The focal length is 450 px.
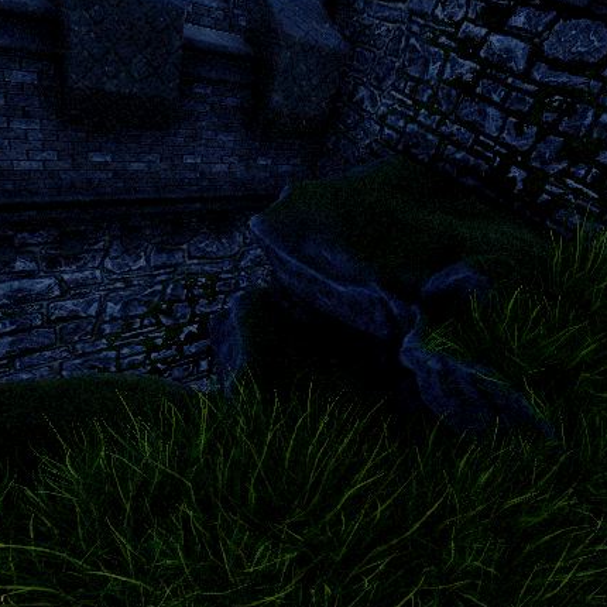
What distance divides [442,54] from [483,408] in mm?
6004

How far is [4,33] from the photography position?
5.66 meters

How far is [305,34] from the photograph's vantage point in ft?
23.9

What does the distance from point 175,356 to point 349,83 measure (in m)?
7.79

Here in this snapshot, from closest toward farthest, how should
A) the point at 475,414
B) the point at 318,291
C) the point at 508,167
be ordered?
the point at 475,414
the point at 318,291
the point at 508,167

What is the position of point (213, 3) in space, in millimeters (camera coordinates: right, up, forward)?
(-2010, 6883, 10532)

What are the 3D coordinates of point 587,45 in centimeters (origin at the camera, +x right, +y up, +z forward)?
(367, 331, 549)

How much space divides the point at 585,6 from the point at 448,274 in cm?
399

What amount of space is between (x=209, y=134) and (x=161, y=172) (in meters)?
1.06

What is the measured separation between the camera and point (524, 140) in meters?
6.33

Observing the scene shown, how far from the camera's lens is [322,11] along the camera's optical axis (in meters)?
7.97

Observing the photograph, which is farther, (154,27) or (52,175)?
(52,175)

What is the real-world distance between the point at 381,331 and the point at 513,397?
1.64 metres

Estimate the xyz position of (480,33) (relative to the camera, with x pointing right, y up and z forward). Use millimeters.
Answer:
(2673, 4057, 6541)

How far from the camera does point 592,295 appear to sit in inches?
157

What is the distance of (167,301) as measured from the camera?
10663 mm

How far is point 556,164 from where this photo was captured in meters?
6.04

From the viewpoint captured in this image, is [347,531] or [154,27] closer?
[347,531]

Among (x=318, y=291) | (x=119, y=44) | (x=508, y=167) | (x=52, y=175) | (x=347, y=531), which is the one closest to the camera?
(x=347, y=531)

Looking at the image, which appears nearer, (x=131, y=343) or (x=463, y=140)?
(x=463, y=140)

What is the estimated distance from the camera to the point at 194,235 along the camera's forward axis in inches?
389

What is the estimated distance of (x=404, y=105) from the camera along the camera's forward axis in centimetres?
784

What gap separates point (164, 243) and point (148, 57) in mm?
4028
